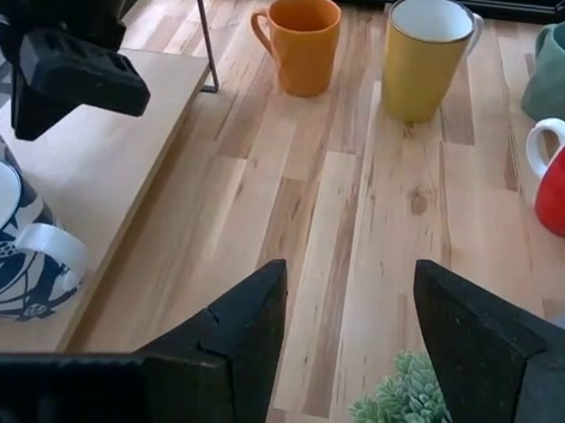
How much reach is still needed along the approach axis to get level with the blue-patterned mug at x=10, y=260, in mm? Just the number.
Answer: 106
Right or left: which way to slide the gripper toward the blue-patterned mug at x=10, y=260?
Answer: left
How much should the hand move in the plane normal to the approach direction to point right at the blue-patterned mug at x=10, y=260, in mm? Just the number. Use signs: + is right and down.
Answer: (-194, 50)
